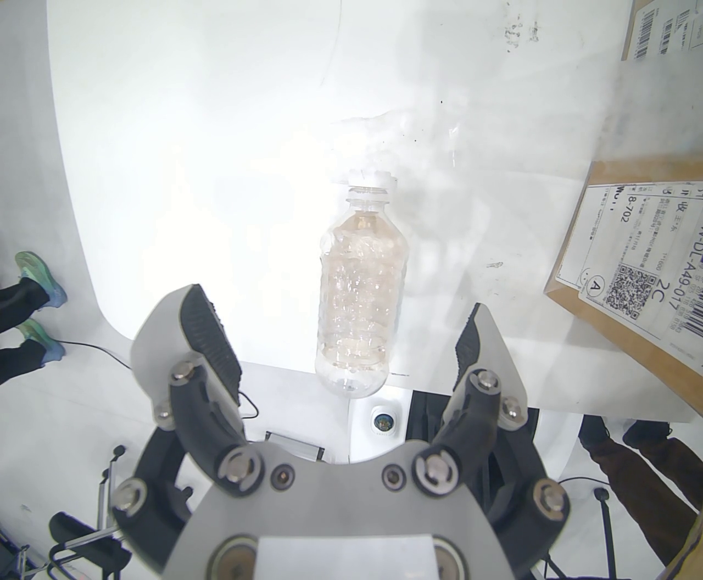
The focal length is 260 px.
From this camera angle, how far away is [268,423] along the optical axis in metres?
1.219

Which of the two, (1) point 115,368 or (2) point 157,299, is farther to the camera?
(1) point 115,368

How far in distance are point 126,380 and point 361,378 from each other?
5.104 feet

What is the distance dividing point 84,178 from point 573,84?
0.440 metres

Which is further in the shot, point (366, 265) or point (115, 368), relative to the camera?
point (115, 368)

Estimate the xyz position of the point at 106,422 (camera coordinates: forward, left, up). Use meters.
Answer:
(1.403, 1.338, -0.741)

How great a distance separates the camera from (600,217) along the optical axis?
0.177 m

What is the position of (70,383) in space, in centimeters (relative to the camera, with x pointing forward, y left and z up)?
(133.7, 149.1, -49.9)

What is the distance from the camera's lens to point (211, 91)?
20.7cm

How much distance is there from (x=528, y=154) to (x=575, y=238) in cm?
7.8

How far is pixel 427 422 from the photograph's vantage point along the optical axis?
2.350 feet

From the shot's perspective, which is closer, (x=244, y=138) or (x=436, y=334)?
(x=244, y=138)

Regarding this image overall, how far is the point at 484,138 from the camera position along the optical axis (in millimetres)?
192

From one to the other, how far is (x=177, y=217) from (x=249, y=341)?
0.148 m

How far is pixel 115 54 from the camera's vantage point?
204 millimetres

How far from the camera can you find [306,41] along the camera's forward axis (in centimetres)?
18.5

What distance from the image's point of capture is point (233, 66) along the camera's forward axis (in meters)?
0.198
